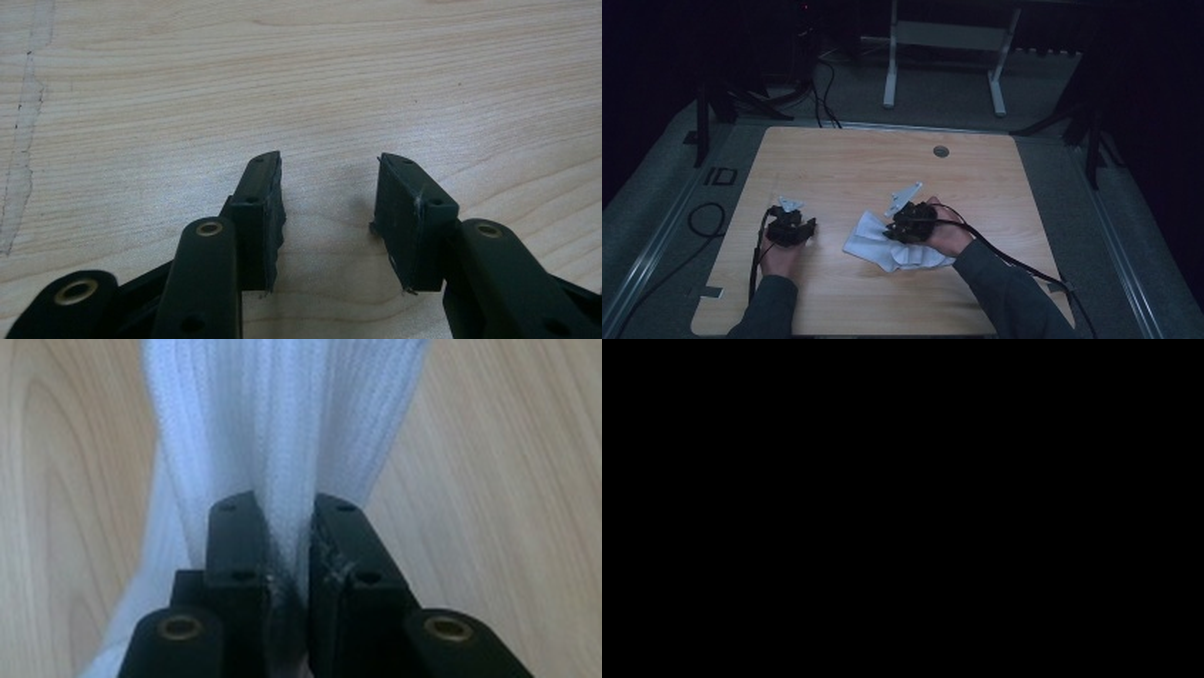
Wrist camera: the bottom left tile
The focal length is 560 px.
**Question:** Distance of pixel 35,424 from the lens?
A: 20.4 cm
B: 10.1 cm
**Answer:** A

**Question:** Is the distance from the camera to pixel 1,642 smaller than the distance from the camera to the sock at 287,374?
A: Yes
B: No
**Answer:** B

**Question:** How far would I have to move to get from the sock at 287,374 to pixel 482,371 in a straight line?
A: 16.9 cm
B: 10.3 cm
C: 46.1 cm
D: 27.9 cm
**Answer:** A

